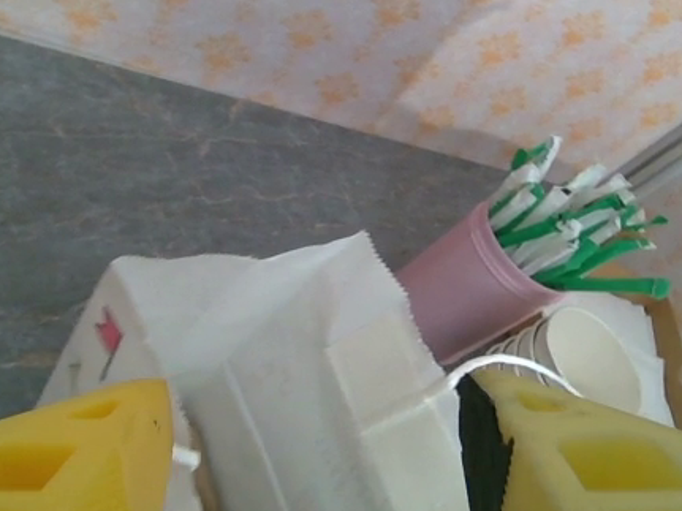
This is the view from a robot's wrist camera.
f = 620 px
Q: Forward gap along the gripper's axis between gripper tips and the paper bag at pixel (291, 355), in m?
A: 0.181
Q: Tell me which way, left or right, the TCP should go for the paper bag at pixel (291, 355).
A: left
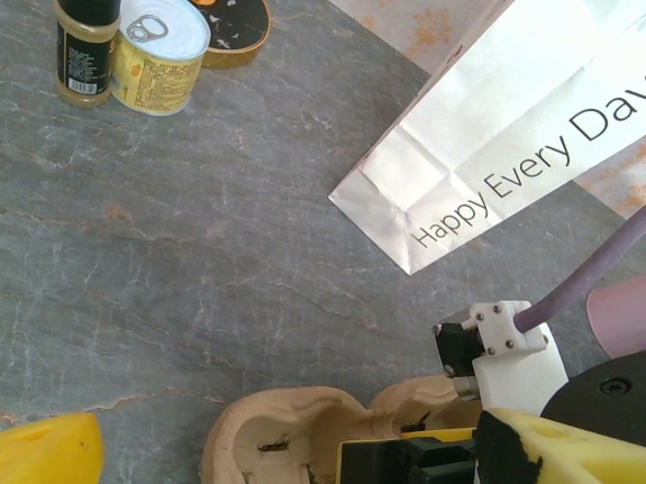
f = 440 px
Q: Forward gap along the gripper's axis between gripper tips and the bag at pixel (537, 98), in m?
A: 0.226
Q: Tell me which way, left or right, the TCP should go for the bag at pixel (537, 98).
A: right
